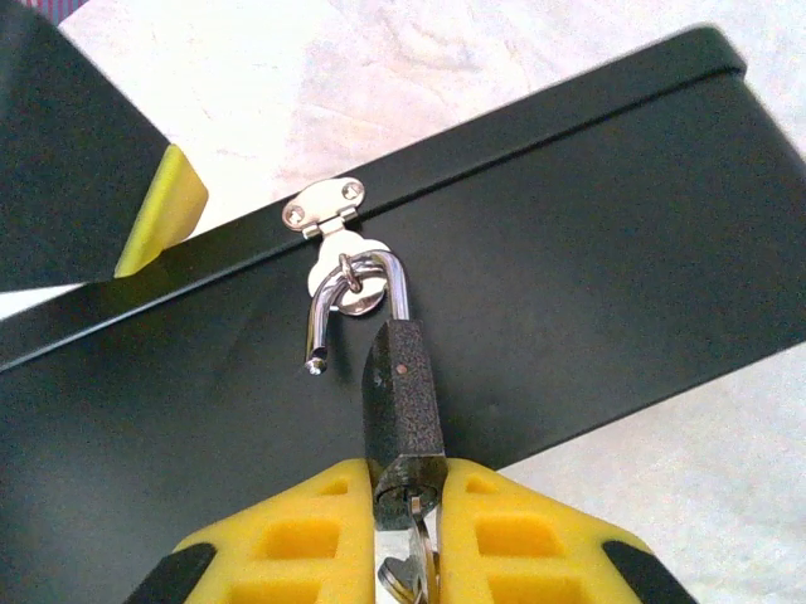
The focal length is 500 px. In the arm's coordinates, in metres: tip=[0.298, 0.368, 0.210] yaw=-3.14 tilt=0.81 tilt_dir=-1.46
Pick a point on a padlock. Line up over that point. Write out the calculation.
Padlock: pixel (403, 403)
Going straight down, the gripper lands at: (405, 490)
Offset right in the image ≈ 0.002 m
Offset up in the image ≈ 0.014 m
Image right, in the arm's axes = (cos(yaw), sin(yaw)) = (cos(-3.14), sin(-3.14)) = (-1.000, -0.002)
Image up, in the arm's axes = (-sin(yaw), cos(yaw)) = (0.002, -1.000)
Move = offset right × image right + offset up × image up = 0.002 × (-1.000, -0.002) + 0.014 × (0.002, -1.000) = (-0.002, -0.014) m
Target = tip + move = (0.298, 0.368) + (-0.002, -0.014) = (0.296, 0.354) m
Length of the move = √((-0.002)² + (-0.014)²) = 0.014 m
Lined up to begin with (within 0.02 m)? 0.014 < 0.02, so yes
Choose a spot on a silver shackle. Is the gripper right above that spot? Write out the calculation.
Silver shackle: pixel (365, 271)
Going straight down, the gripper lands at: (405, 490)
Offset right in the image ≈ -0.010 m
Offset up in the image ≈ 0.051 m
Image right, in the arm's axes = (cos(yaw), sin(yaw)) = (cos(-3.14), sin(-3.14)) = (-1.000, -0.002)
Image up, in the arm's axes = (-sin(yaw), cos(yaw)) = (0.002, -1.000)
Move = offset right × image right + offset up × image up = -0.010 × (-1.000, -0.002) + 0.051 × (0.002, -1.000) = (0.010, -0.051) m
Target = tip + move = (0.298, 0.368) + (0.010, -0.051) = (0.308, 0.317) m
Length of the move = √(0.010² + (-0.051)²) = 0.052 m
Lined up (within 0.02 m)? 0.052 ≥ 0.02, so no
